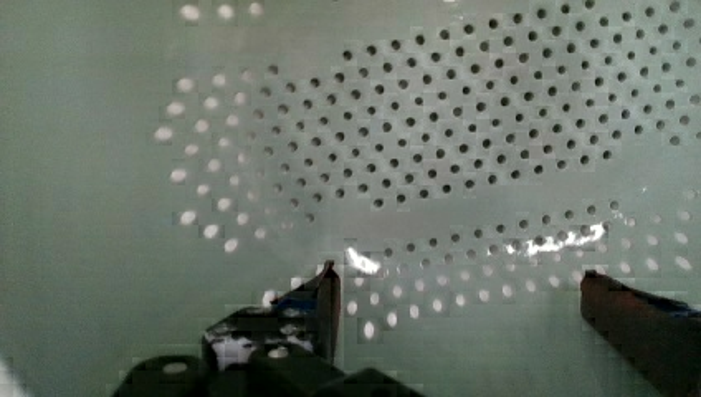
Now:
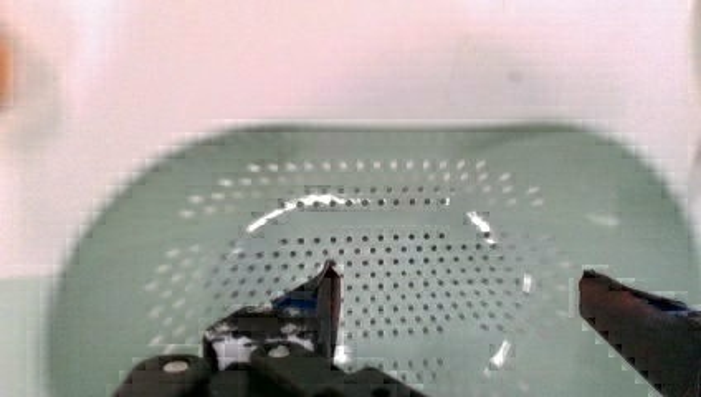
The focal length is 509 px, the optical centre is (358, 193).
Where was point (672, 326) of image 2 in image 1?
on the gripper
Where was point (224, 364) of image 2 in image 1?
on the gripper
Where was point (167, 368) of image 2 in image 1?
on the gripper
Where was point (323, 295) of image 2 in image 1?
on the gripper
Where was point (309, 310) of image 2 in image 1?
on the gripper
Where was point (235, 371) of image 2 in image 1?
on the gripper
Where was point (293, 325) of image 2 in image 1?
on the gripper
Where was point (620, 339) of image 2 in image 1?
on the gripper
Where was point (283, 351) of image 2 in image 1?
on the gripper
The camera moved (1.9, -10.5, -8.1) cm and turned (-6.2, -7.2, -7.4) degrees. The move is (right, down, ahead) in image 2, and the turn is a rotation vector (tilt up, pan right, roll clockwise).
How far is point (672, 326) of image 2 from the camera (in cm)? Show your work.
In image 1: it moves with the camera, so can't triangulate
Estimated depth ≈ 12.4 cm
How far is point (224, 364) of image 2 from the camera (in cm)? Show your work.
In image 1: it moves with the camera, so can't triangulate
Estimated depth ≈ 10.4 cm
